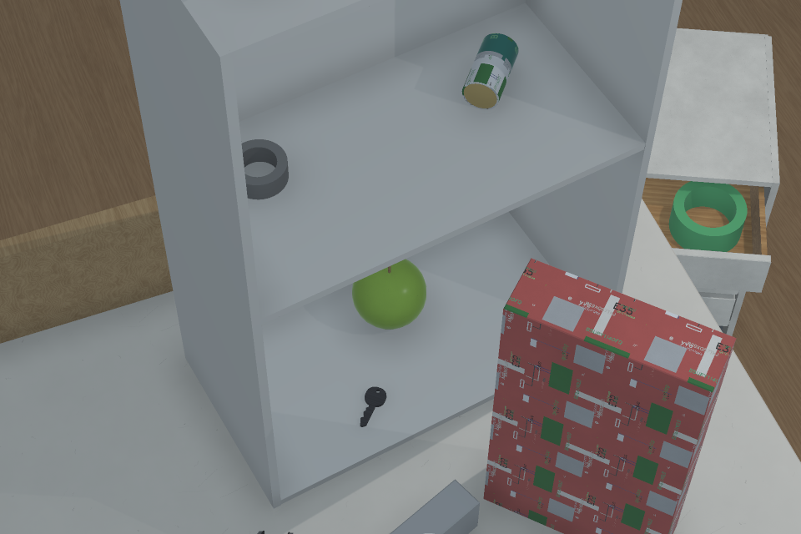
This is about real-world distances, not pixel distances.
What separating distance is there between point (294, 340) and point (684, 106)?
1016mm

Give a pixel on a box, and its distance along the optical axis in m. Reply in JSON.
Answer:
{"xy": [598, 406], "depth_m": 1.323}

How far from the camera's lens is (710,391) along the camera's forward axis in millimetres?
1235

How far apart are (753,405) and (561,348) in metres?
0.390

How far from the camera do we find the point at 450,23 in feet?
4.755

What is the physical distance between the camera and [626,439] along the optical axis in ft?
4.400

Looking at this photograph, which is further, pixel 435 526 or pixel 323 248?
pixel 435 526

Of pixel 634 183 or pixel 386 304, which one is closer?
pixel 634 183

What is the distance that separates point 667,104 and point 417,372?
978mm

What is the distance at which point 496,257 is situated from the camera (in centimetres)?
169.1

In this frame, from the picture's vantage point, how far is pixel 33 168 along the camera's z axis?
294.7 centimetres

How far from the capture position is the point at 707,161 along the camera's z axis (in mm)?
2376

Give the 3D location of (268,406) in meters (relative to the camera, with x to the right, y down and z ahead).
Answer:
(-0.112, 0.118, 1.385)

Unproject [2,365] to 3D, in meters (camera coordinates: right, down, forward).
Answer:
(-0.395, 0.098, 1.619)

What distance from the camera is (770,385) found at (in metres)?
2.691

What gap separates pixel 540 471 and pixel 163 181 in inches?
16.43

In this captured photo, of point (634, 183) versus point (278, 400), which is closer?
point (634, 183)

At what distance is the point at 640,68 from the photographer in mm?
1342
